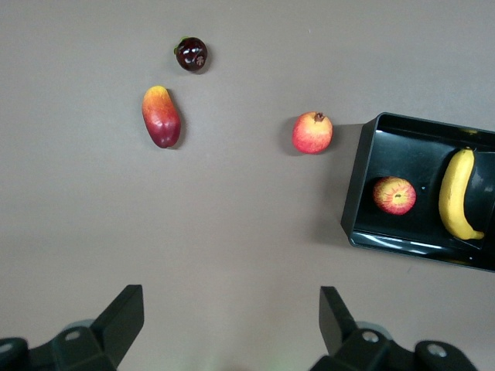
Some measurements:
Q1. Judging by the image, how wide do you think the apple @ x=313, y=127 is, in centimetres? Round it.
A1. 7 centimetres

